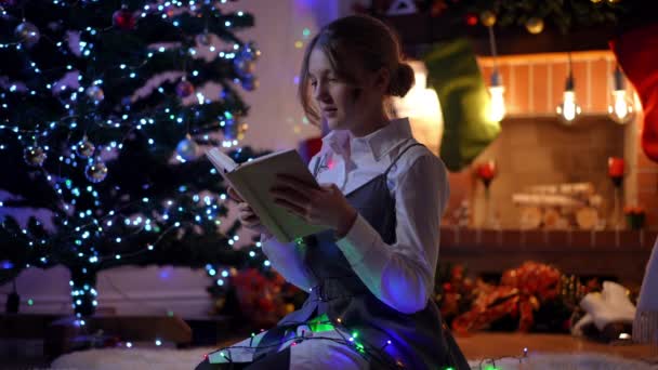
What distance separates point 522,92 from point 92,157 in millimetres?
2658

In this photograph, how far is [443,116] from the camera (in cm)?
420

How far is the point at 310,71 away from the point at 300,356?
0.46m

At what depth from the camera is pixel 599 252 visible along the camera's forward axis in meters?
4.24

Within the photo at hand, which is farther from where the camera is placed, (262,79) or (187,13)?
(262,79)

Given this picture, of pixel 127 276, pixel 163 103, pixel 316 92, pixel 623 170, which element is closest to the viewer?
pixel 316 92

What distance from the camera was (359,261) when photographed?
1.21 m

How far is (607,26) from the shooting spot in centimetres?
419

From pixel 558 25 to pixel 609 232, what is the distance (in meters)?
0.98

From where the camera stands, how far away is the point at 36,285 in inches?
135

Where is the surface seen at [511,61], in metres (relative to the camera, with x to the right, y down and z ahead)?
(0.91, -0.62, 4.56)

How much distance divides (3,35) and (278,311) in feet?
5.44

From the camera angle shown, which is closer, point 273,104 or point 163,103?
point 163,103

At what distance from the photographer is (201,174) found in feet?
9.24

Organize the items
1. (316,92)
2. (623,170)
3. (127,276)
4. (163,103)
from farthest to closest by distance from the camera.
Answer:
(623,170)
(127,276)
(163,103)
(316,92)

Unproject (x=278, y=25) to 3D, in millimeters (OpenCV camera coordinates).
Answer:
(-240, -761, 4348)

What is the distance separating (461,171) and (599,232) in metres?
0.71

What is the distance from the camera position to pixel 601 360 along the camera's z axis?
2.39m

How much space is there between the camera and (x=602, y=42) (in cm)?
425

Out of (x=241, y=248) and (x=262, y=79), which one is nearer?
(x=241, y=248)

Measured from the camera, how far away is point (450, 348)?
1329 mm

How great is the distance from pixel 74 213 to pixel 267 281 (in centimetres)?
112

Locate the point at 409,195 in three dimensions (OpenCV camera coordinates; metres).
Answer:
(0.11, 0.01, 1.28)
